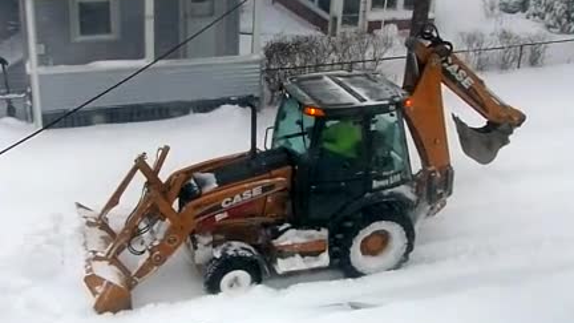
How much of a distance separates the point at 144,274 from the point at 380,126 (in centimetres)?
301

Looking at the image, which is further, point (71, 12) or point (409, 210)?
point (71, 12)

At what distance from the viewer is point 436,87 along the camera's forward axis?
9.23 metres

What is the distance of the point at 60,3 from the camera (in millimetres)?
14735

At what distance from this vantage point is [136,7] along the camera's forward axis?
50.9ft

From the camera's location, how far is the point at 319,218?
887cm

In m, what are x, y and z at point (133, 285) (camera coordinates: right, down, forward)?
(-1.61, 1.29, 8.28)

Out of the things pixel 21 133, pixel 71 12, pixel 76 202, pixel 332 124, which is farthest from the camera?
pixel 71 12

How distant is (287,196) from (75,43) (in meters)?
7.99

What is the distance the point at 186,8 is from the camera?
1559 cm

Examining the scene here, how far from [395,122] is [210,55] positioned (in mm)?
7911

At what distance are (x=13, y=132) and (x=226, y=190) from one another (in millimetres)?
5325

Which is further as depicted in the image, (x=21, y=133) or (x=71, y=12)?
(x=71, y=12)

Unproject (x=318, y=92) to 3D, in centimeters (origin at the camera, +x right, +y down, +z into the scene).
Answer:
(34, -76, 876)

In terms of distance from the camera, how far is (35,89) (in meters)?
12.9

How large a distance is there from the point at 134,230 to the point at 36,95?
17.6ft

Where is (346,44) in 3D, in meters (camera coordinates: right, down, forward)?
(1.12, -2.21, 15.09)

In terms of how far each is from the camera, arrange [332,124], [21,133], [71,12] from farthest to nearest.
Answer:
[71,12] > [21,133] > [332,124]

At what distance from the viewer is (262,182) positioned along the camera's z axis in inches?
339

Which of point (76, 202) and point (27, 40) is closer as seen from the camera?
point (76, 202)

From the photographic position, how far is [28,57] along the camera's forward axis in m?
13.1

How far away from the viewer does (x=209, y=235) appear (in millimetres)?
8705

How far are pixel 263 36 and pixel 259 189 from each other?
33.2 feet
